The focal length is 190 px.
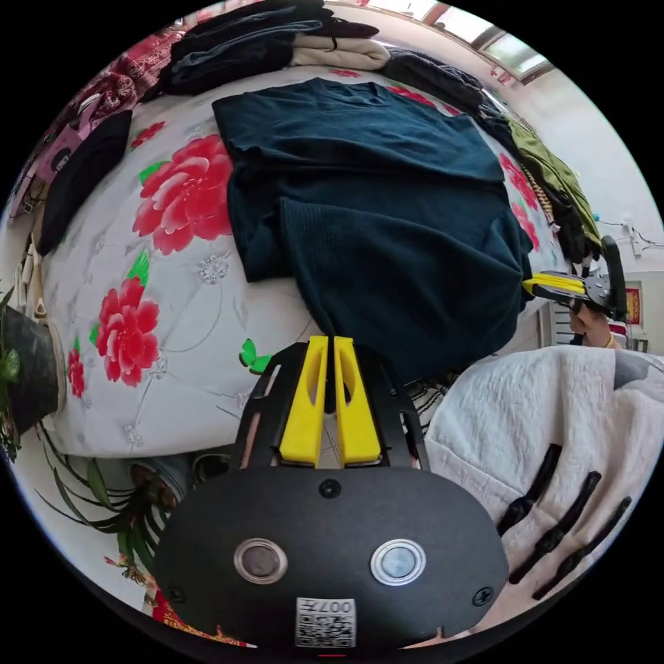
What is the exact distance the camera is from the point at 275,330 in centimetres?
16.5

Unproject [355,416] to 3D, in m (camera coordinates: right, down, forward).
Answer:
(0.008, 0.031, 0.074)

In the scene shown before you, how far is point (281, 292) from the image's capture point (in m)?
0.167

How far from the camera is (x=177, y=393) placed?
0.146 meters

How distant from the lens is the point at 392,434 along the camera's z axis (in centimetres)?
6.6

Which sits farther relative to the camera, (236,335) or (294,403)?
(236,335)

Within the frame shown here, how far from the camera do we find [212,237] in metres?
0.154

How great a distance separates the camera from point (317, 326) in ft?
0.560

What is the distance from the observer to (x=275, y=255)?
14.8 cm

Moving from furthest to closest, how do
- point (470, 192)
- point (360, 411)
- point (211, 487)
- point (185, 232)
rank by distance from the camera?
1. point (470, 192)
2. point (185, 232)
3. point (360, 411)
4. point (211, 487)

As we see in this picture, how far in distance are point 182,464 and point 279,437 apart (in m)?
0.782

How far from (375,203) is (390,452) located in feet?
0.726

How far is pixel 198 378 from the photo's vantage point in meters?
0.151

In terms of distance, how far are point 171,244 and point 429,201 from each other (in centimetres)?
30.2

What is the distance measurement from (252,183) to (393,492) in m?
0.243

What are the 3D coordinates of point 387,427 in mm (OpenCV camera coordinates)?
(21, 35, 69)

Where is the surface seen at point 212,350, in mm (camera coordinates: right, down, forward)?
(-108, 11, 154)

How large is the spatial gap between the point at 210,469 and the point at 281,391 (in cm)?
88.7

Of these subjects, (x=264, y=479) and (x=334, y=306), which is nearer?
(x=264, y=479)

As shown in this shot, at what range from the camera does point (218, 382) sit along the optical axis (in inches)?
6.08

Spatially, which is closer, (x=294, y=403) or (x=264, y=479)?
(x=264, y=479)

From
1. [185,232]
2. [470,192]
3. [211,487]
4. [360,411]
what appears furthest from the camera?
[470,192]

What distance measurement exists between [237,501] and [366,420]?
0.054 meters
